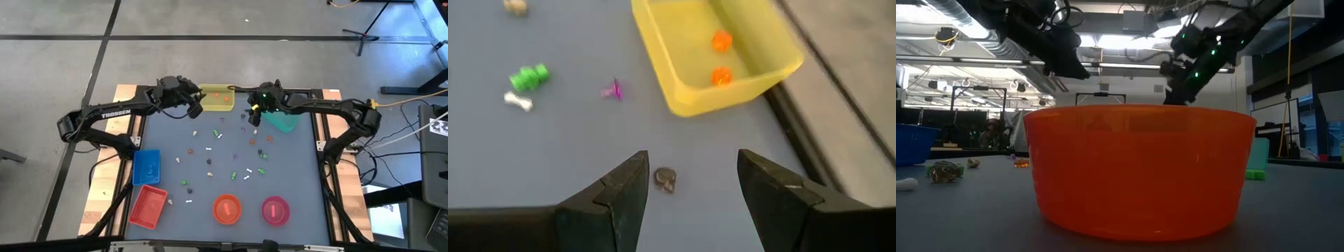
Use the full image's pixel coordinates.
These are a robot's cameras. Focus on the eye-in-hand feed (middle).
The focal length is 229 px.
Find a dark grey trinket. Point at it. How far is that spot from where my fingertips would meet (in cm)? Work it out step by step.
Where the fingertips would meet: at (692, 164), depth ≈ 10.9 cm
Dark grey trinket: at (665, 178), depth ≈ 20.9 cm
Ahead = object depth − fingertip depth = 20.9 − 10.9 = 10.0 cm
Right of the fingertips ≈ -1.5 cm
Down from the fingertips ≈ 3.0 cm
Straight-line distance = √(ahead² + right² + down²) = √(10.0² + (-1.5)² + 3.0²) = 10.5 cm
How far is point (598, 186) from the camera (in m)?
0.07
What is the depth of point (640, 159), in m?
0.09
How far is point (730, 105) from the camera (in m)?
0.25
